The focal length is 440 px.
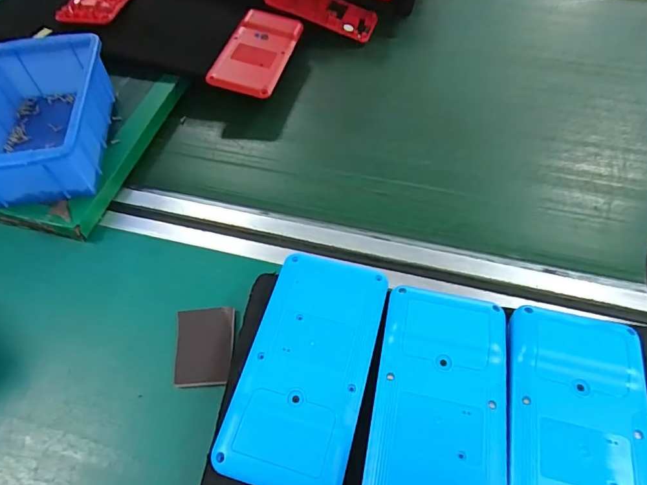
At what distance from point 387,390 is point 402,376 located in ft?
0.034

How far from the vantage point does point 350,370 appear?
0.741 feet

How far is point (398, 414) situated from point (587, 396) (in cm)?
9.1

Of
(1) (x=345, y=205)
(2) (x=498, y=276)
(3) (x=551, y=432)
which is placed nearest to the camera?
(3) (x=551, y=432)

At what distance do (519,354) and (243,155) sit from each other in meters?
0.274

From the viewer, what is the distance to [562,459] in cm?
20.2

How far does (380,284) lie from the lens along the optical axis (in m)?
0.250

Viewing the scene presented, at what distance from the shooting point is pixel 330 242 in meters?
0.332

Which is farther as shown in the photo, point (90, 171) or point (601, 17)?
point (601, 17)

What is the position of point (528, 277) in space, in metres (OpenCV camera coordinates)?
(0.145, 0.025, 0.316)

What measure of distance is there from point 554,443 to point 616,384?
0.045 metres

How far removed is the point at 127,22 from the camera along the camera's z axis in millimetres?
461

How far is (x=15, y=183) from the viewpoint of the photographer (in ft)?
1.048

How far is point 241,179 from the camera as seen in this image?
14.90 inches

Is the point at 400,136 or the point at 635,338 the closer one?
the point at 635,338

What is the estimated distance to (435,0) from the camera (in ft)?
1.758

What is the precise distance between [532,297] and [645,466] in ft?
0.401

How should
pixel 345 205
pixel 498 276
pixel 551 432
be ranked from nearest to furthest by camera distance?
pixel 551 432 → pixel 498 276 → pixel 345 205

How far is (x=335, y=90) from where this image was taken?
0.438 metres

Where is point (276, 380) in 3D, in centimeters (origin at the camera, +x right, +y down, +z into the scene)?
(-2.4, 7.0, 22.3)

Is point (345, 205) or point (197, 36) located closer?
point (345, 205)

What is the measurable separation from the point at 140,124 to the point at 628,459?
40.5 cm

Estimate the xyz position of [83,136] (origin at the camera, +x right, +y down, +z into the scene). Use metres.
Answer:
(-0.178, -0.079, 0.322)
